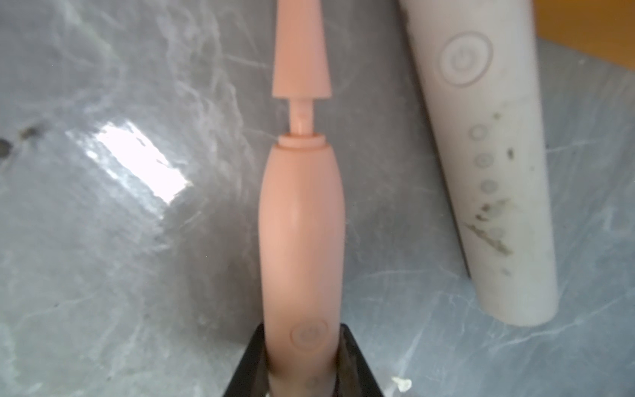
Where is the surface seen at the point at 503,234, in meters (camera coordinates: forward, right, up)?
(0.081, 0.056, -0.010)

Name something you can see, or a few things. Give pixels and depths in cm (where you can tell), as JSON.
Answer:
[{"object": "pink toothbrush", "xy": [299, 222]}, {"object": "grubby white toothbrush", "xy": [487, 159], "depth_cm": 7.1}]

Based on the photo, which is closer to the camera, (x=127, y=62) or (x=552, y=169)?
(x=127, y=62)

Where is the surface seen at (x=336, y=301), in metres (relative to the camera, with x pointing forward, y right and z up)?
(0.073, 0.005, -0.028)

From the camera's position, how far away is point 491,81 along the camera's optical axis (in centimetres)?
6.2

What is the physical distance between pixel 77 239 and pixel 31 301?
0.98 inches

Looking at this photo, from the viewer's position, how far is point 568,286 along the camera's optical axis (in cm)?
13.0

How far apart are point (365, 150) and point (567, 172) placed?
0.086m

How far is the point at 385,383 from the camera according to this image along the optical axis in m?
0.123

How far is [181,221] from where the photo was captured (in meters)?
0.074

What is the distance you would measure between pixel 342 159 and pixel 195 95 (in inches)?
1.76

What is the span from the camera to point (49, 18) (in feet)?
0.171

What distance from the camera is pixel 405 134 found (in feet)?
0.269

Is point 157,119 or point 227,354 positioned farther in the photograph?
point 227,354

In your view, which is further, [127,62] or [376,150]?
[376,150]

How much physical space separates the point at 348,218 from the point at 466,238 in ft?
0.137

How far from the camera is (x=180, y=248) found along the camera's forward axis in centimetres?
7.7

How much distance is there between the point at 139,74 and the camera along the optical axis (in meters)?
0.060
